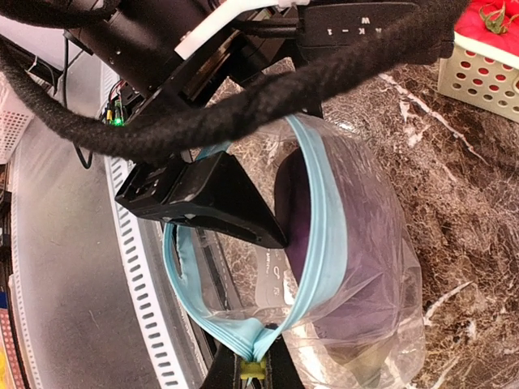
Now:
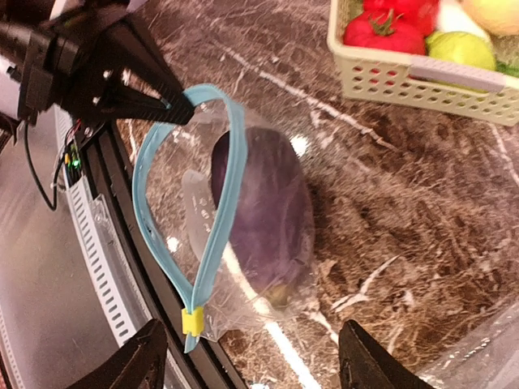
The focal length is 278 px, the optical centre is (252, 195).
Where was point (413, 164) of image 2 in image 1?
[502, 183]
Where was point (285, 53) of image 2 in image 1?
hidden
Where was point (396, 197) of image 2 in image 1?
[481, 216]
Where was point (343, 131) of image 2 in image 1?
[433, 131]
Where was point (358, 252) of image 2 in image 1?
[431, 271]
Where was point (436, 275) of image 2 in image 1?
[503, 310]
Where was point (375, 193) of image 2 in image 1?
[459, 207]
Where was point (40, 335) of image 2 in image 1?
[56, 299]
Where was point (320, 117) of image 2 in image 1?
[410, 111]
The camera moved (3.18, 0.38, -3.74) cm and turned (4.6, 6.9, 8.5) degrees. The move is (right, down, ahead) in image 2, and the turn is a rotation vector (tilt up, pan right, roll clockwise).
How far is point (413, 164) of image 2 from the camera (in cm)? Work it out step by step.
Same point in image 1: (502, 183)
Lens distortion: too large to triangulate
Depth by eye ≈ 22.5 cm
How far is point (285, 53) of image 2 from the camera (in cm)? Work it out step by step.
Same point in image 1: hidden, so can't triangulate
Depth by eye ≈ 29.8 cm
